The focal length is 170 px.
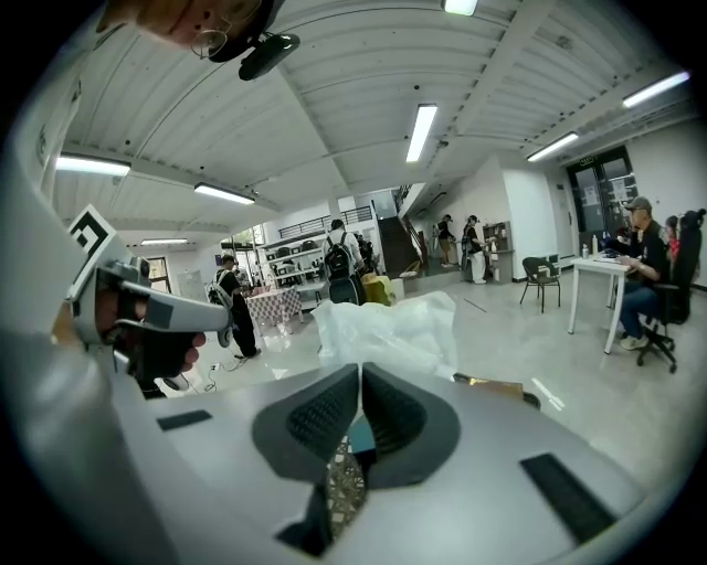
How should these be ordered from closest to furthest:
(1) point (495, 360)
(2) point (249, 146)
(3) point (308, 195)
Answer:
1. (1) point (495, 360)
2. (2) point (249, 146)
3. (3) point (308, 195)

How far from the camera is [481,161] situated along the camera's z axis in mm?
2809

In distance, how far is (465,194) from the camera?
3831 mm

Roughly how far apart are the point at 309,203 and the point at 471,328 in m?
4.39

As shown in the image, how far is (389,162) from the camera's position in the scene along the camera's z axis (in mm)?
3006

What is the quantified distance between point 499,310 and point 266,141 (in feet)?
13.28

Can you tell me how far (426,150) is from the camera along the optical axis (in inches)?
102.64

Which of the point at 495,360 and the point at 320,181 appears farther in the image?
the point at 320,181

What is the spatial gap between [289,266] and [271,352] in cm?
224.3

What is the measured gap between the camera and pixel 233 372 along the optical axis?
5.779 ft

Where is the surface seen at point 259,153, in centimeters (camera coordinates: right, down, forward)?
(-147.4, -190.8, 190.1)

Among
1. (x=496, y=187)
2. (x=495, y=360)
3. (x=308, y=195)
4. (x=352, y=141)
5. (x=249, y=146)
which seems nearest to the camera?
(x=495, y=360)

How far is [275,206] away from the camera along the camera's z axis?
4018mm

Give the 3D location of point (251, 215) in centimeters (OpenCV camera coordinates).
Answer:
(-305.2, -189.8, 410.7)

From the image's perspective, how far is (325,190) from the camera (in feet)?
12.68

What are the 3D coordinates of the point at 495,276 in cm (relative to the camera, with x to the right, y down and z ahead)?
(293.4, -12.2, 299.2)

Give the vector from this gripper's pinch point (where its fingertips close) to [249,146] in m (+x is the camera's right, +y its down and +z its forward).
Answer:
(-1.491, -1.921, 1.559)

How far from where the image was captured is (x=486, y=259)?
10.746 ft

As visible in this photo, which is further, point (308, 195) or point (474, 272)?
point (308, 195)

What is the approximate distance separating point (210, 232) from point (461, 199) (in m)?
7.25

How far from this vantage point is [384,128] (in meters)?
1.94

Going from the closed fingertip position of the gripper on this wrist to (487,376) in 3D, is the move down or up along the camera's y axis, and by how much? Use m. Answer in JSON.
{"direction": "down", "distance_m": 0.721}

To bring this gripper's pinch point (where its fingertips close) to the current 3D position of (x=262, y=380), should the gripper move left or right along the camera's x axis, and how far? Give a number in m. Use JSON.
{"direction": "left", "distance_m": 1.089}

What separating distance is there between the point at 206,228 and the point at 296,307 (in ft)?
11.98

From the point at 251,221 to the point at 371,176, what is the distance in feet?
11.84

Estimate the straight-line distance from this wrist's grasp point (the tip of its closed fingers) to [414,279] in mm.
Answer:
3995
